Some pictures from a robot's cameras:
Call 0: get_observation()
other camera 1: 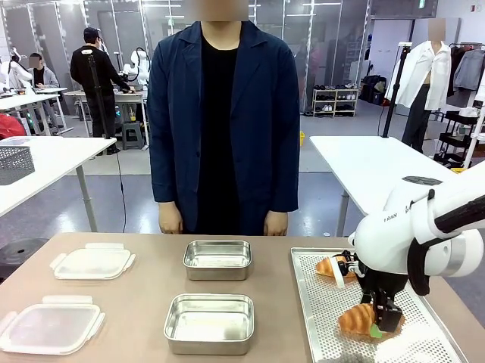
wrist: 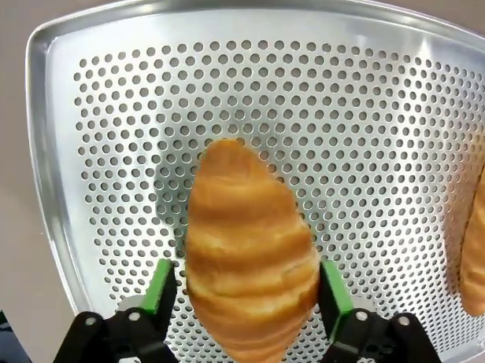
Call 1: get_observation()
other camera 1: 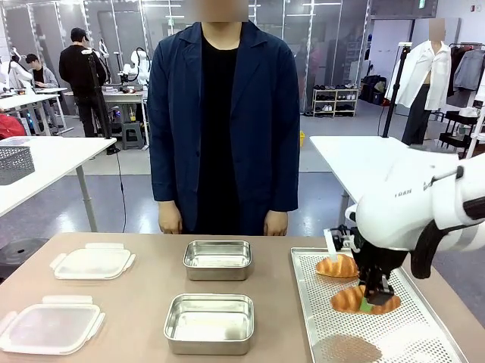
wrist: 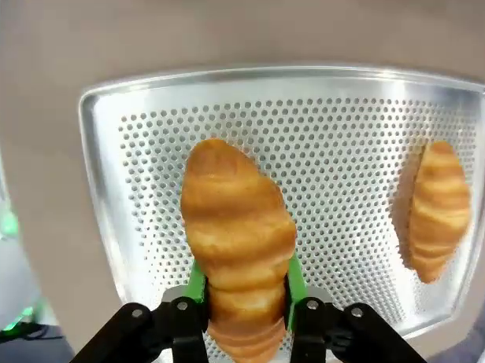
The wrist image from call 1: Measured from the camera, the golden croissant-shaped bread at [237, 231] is eleven centimetres away.
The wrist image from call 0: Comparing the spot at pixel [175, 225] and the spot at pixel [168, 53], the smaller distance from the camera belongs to the spot at pixel [168, 53].
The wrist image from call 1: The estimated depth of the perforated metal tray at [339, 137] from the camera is twenty-two centimetres.
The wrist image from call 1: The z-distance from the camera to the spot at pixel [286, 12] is nineteen centimetres.
